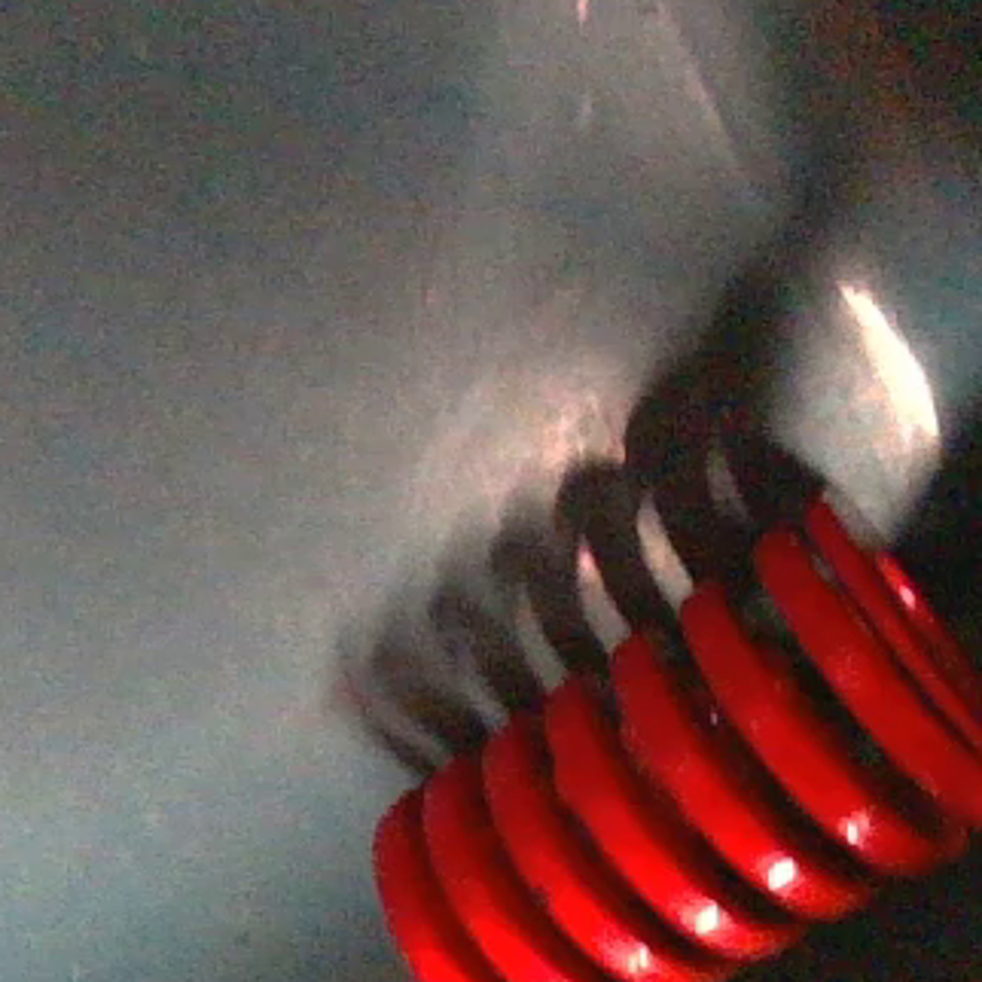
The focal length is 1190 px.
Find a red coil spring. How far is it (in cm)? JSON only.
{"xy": [648, 837], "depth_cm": 9.1}
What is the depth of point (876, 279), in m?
0.089
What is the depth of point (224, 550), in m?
0.106
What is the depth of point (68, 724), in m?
0.118
